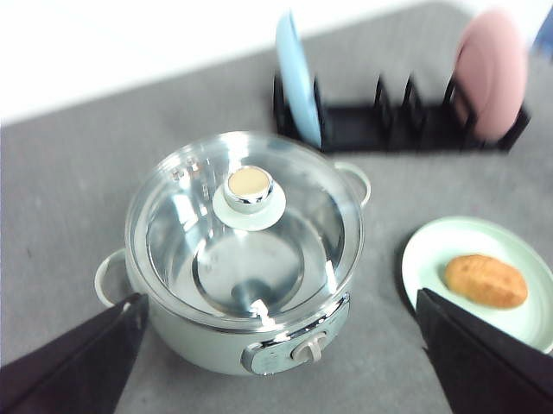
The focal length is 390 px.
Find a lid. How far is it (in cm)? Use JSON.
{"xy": [271, 275], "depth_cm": 49.1}
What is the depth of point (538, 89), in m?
0.83
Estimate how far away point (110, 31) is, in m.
0.67
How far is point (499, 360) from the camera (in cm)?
8.5
